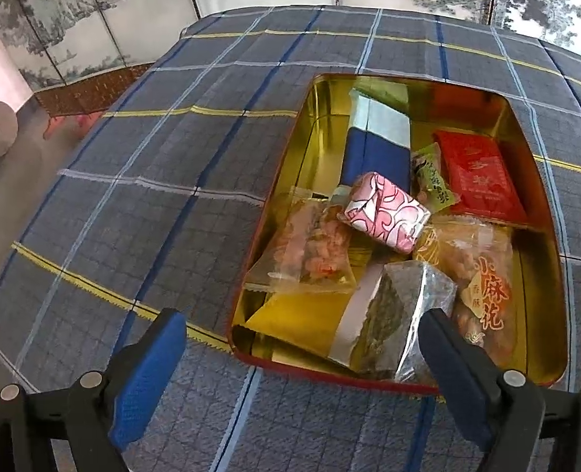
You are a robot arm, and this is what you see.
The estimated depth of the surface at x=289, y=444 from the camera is 6.1 inches.
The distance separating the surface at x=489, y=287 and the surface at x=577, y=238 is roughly 5.3 inches.
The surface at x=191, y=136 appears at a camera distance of 12.3 inches.
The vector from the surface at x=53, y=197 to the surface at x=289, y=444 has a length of 13.9 inches.
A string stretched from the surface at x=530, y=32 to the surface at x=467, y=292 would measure 42.3 inches.
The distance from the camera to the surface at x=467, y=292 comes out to 5.9 inches.
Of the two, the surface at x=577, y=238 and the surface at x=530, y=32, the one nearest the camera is the surface at x=577, y=238.
